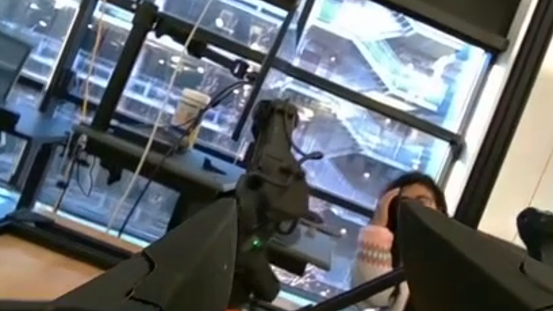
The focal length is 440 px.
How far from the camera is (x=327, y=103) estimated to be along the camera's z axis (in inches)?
139.87

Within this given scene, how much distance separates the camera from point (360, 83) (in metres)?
3.56

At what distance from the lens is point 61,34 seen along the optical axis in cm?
328.3

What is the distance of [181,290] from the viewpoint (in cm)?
6.7

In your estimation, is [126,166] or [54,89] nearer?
[126,166]

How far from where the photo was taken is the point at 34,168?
2188 millimetres

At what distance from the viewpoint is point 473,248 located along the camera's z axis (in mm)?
77

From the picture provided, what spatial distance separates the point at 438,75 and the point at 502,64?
484mm

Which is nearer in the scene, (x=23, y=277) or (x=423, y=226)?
(x=423, y=226)

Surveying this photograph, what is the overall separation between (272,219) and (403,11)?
10.646 ft

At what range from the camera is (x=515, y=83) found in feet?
2.51

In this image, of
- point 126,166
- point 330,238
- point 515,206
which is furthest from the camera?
point 515,206

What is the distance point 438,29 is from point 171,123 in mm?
2717

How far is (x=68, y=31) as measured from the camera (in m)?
3.28

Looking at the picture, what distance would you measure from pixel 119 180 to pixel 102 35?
2294 millimetres

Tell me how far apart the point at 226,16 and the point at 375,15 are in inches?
47.19

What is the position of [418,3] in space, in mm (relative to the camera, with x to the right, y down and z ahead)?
(1110, -1190, 3373)

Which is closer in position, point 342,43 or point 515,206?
point 515,206

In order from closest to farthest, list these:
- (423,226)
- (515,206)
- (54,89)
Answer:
(423,226)
(515,206)
(54,89)

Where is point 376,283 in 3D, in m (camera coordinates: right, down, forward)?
(0.176, 0.225, 0.778)

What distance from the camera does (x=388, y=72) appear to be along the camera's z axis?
3570 mm

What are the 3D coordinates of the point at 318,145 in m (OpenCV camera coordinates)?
(0.341, -0.084, 3.569)

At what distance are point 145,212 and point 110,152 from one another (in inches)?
7.76
